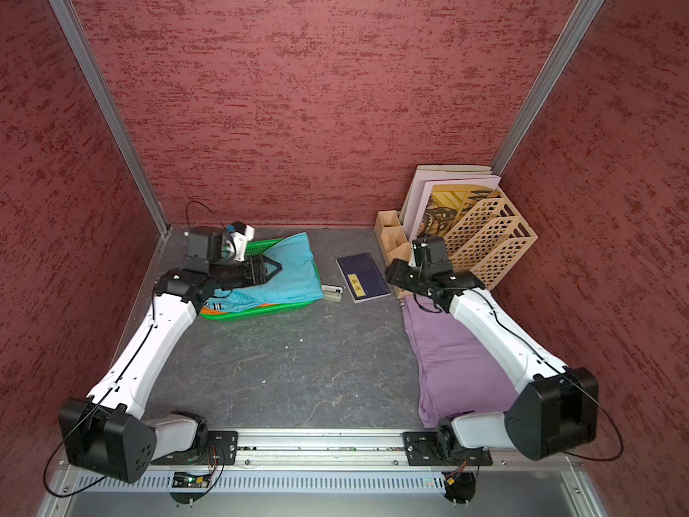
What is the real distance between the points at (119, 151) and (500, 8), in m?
1.088
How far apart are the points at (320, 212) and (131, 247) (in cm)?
68.3
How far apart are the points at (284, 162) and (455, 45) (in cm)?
55.4
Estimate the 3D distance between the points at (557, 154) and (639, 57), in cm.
23.7
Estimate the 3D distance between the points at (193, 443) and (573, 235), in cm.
100.1
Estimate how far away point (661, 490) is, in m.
0.583
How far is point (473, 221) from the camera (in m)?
1.006
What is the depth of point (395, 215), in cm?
115.4
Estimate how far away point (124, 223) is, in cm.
100.3
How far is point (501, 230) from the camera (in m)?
0.936
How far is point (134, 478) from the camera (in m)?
0.422
